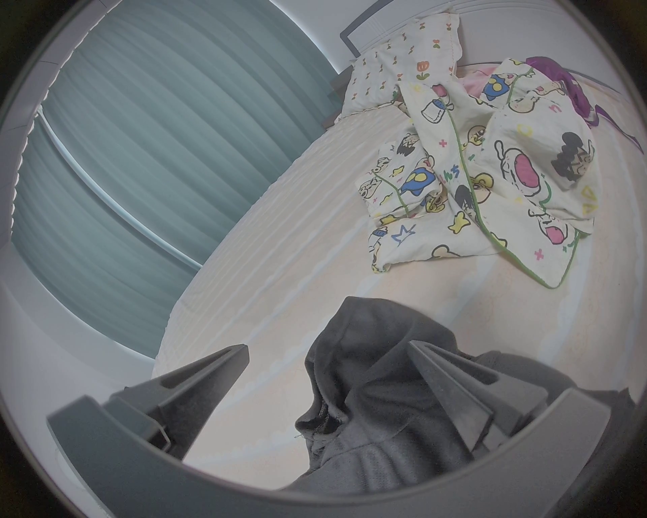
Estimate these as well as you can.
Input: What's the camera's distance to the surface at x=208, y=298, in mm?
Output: ~499 millimetres
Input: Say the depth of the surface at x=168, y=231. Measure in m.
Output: ~1.007 metres
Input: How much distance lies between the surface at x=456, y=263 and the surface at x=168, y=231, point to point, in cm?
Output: ~153.7 centimetres
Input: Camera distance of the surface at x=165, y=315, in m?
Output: ~1.268 metres
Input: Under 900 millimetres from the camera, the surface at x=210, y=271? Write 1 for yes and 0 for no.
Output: 1
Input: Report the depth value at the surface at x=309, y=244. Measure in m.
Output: ~0.288 metres
